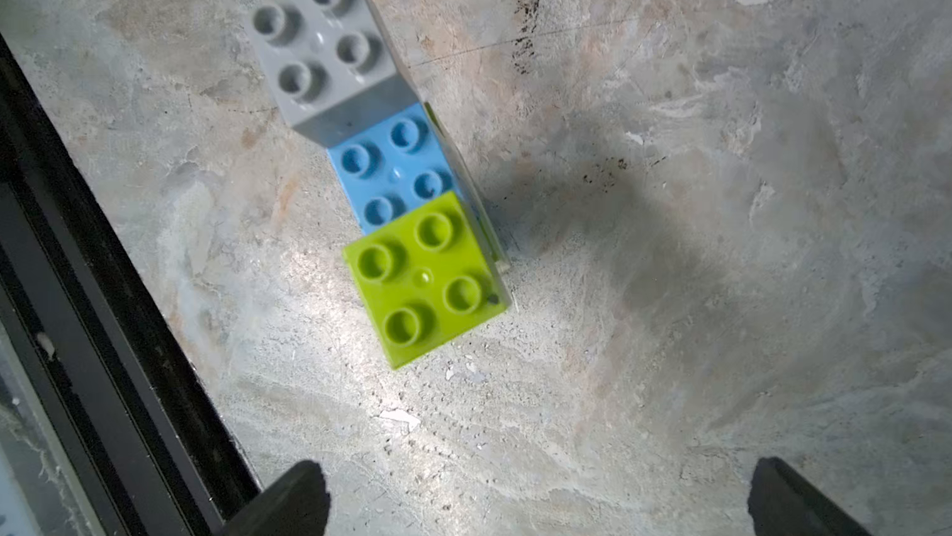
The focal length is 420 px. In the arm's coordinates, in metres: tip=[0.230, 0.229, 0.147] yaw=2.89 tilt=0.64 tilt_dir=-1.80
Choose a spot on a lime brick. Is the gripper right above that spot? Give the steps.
Lime brick: pixel (430, 286)
Where the gripper would land: (539, 385)
Offset right in the image: about -0.026 m
Offset up in the image: about 0.041 m
Image right, in the arm's axes = (cos(yaw), sin(yaw)) = (cos(2.89), sin(2.89)) = (-0.969, 0.249)
Image up, in the arm's axes = (-sin(yaw), cos(yaw)) = (-0.249, -0.969)
Move = offset right * image right + offset up * image up = -0.026 * (-0.969, 0.249) + 0.041 * (-0.249, -0.969) = (0.015, -0.046) m
New position = tip + move = (0.230, 0.229) + (0.015, -0.046) = (0.245, 0.183) m
Distance to move = sqrt(0.015^2 + (-0.046)^2) = 0.048 m
Lined up (within 0.02 m)? 0.048 >= 0.02, so no
